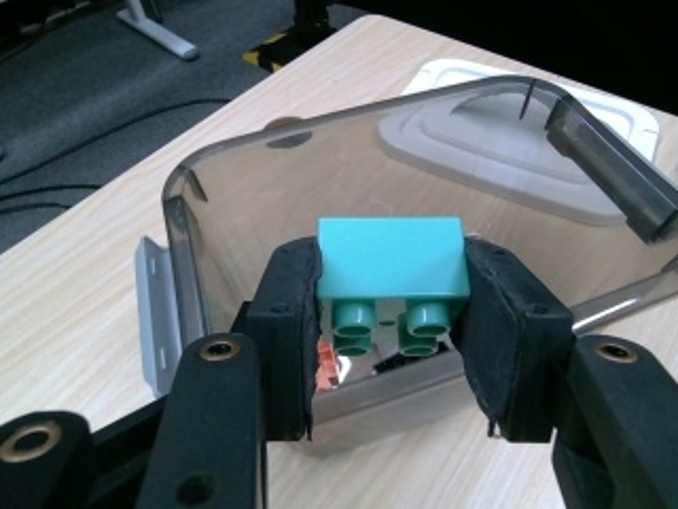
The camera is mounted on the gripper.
Kindly provide the distance between the teal toy brick at (388, 259) and the bin at (632, 200). [meters] Digits only.

0.201

Kindly provide the distance between the point at (223, 312) and the point at (289, 211). [meters] Digits only.

0.094

Kindly provide the distance between the point at (206, 314) and the point at (185, 49). [meters] Digits only.

1.790

Kindly provide the distance between the point at (505, 446) and the point at (132, 136). [meters] Digits only.

1.503

